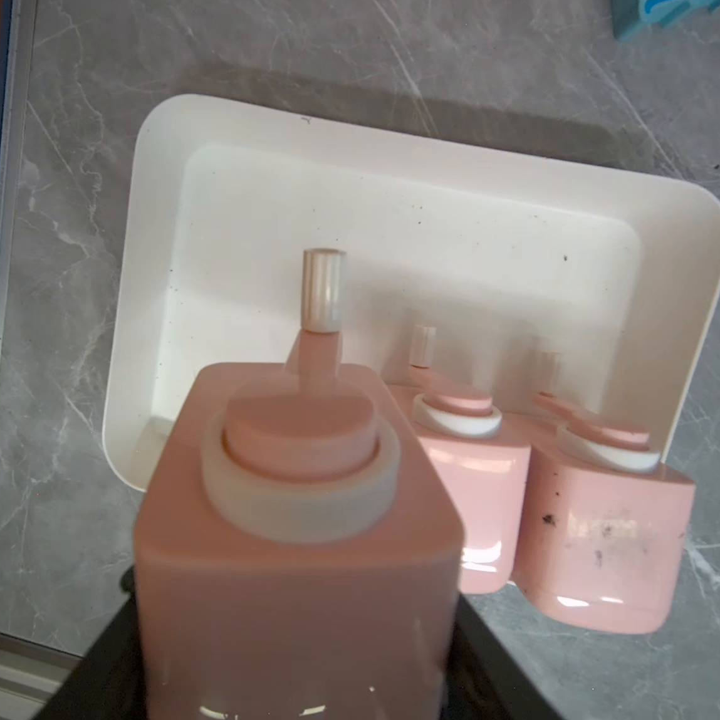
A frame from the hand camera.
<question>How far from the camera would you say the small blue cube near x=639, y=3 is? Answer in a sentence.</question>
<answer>The range from the camera to the small blue cube near x=639, y=3 is 193 millimetres.</answer>
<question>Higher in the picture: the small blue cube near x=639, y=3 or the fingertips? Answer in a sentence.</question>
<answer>The small blue cube near x=639, y=3 is higher in the picture.</answer>
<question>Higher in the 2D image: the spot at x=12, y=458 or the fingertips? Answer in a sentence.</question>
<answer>In the 2D image, the spot at x=12, y=458 appears higher than the fingertips.</answer>
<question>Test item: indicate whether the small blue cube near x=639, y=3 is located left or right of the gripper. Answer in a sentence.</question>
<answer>Relative to the end effector, the small blue cube near x=639, y=3 falls on the right.</answer>
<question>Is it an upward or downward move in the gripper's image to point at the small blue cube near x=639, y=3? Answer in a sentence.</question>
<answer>In the gripper's camera frame, the direction toward the small blue cube near x=639, y=3 is up.</answer>
